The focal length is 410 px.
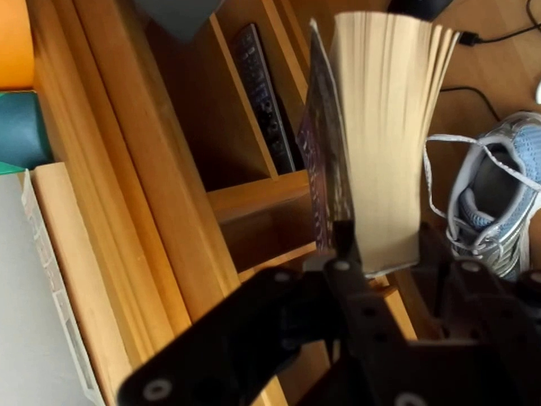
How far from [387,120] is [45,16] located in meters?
0.265

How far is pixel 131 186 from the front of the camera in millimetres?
303

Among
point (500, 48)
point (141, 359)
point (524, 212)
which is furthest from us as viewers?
point (500, 48)

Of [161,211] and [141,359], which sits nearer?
[141,359]

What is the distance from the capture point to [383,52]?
14.1 centimetres

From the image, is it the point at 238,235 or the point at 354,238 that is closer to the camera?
the point at 354,238

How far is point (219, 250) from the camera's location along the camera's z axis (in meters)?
0.294

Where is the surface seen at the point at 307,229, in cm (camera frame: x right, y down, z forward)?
(4.9, 3.4, 53.7)

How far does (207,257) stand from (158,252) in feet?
0.121

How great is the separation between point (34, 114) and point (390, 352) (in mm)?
318

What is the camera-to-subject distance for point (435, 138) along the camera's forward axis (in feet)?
1.700

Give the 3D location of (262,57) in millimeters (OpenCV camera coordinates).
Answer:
(-9, -174, 498)

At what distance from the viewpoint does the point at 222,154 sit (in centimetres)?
47.9

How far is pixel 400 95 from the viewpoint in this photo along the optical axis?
145mm

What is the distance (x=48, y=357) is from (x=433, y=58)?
0.500 metres

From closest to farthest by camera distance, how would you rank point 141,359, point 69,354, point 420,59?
1. point 420,59
2. point 141,359
3. point 69,354

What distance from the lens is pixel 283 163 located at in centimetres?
48.9

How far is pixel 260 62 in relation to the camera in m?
0.499

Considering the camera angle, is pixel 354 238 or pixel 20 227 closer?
pixel 354 238

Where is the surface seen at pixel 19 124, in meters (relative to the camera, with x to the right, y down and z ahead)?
(-0.178, -0.056, 0.311)

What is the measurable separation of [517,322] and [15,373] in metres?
0.513

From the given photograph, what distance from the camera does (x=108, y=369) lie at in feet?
0.968

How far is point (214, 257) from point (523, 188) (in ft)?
0.963
